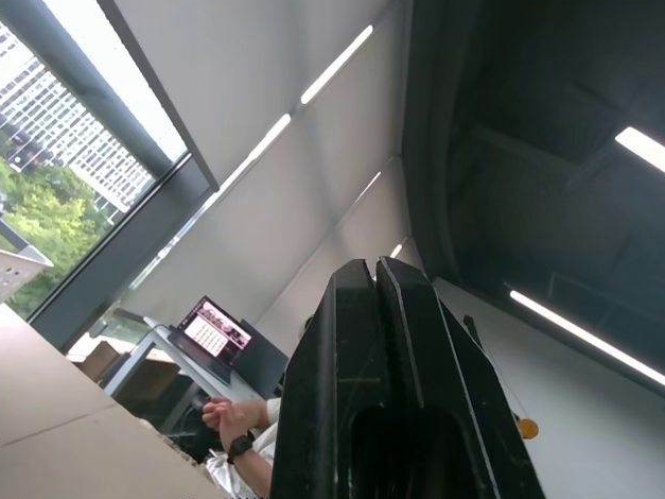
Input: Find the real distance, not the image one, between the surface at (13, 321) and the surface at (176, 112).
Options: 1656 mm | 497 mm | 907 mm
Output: 907 mm
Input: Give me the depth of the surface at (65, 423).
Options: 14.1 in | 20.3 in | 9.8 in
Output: 20.3 in
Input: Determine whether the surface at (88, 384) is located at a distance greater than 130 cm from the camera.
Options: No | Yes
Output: No
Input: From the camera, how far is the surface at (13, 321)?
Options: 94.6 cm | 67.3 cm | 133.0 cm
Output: 67.3 cm
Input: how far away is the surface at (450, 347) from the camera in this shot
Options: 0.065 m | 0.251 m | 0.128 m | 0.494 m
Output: 0.065 m
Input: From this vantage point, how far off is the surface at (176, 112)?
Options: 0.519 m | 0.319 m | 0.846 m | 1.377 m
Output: 1.377 m
